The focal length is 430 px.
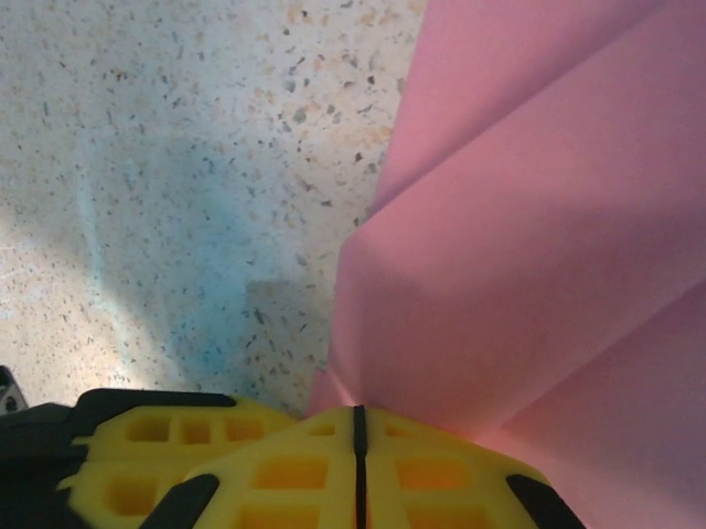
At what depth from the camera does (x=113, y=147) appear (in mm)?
152

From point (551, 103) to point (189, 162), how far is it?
0.332ft

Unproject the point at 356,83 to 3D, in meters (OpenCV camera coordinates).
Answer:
(0.000, -0.039, 0.089)

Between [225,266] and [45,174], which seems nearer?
[225,266]

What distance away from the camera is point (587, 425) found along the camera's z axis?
0.247ft

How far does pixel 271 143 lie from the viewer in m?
0.107

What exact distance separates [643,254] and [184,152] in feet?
0.390

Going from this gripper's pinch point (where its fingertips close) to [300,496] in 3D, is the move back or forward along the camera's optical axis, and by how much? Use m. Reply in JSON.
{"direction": "back", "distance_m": 0.035}

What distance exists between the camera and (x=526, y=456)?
84 millimetres

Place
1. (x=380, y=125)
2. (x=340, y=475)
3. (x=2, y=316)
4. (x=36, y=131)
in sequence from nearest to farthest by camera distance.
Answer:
(x=340, y=475)
(x=380, y=125)
(x=36, y=131)
(x=2, y=316)

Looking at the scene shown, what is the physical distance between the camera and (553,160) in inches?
2.64

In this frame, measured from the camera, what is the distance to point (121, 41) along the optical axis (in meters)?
0.134

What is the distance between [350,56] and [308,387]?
85 mm

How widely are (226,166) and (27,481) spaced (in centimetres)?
8.5

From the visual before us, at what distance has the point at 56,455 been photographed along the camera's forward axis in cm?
9.3

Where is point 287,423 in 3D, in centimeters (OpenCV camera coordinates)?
(-1.8, 4.2, 11.8)

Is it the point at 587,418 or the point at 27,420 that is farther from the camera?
the point at 27,420

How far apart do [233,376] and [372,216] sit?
0.270ft

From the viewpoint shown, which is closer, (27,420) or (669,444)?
(669,444)

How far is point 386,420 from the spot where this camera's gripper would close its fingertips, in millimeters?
14

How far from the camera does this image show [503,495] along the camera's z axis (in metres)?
0.057

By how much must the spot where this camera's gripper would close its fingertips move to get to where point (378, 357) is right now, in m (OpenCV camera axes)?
(0.004, -0.015, 0.003)

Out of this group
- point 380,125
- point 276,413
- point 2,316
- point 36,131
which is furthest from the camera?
point 2,316

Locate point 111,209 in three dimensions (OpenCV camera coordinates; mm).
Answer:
(-93, -23, 164)

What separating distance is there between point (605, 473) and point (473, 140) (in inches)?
2.52

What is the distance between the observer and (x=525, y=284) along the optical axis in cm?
7.4

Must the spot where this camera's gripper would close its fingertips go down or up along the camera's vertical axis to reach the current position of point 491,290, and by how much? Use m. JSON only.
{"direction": "up", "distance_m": 0.031}
